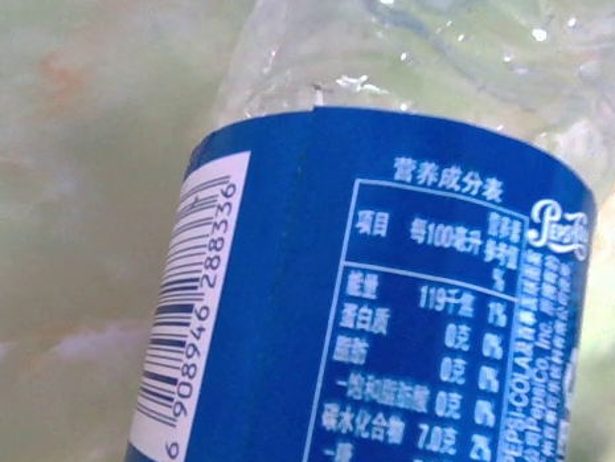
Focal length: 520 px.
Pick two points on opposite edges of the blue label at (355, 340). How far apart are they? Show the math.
Real span ≈ 5.6 cm
Opposite edges: (158, 308), (572, 377)
Span in pixels = √((572 − 158)² + (377 − 308)²) = 420 px
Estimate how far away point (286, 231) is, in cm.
6.3
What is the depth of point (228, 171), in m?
0.07
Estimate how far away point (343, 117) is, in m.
0.06
